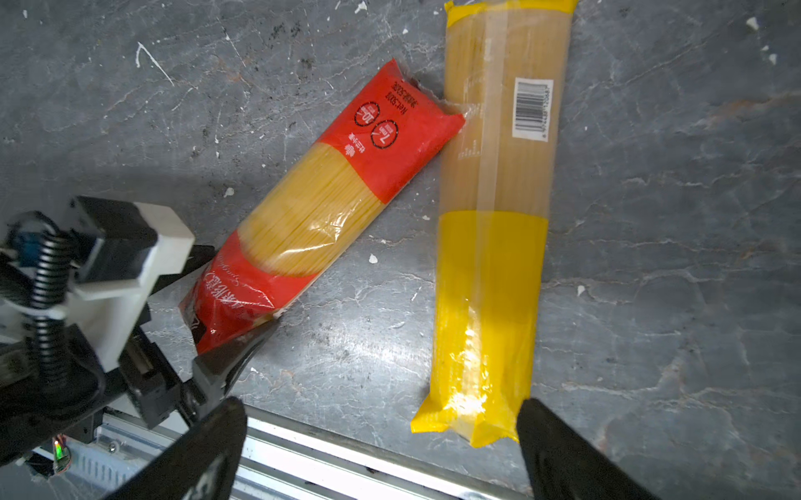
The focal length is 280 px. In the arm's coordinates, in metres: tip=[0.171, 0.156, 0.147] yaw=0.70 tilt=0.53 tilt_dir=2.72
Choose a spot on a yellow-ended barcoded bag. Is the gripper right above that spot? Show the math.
Yellow-ended barcoded bag: at (507, 40)
Where the gripper would land: (429, 319)
Offset right in the image ~ 0.053 m
Offset up in the image ~ 0.183 m
Image right, in the arm's axes = (cos(yaw), sin(yaw)) = (cos(0.70), sin(0.70)) = (0.765, 0.644)
Image up, in the arm's axes = (-sin(yaw), cos(yaw)) = (-0.644, 0.765)
Move = offset right * image right + offset up * image up = 0.053 * (0.765, 0.644) + 0.183 * (-0.644, 0.765) = (-0.077, 0.174) m
New position = tip + move = (0.171, 0.156) + (-0.077, 0.174) = (0.094, 0.330) m
Distance to move = sqrt((-0.077)**2 + 0.174**2) = 0.190 m
Lined up (within 0.02 m)? 0.190 >= 0.02, so no
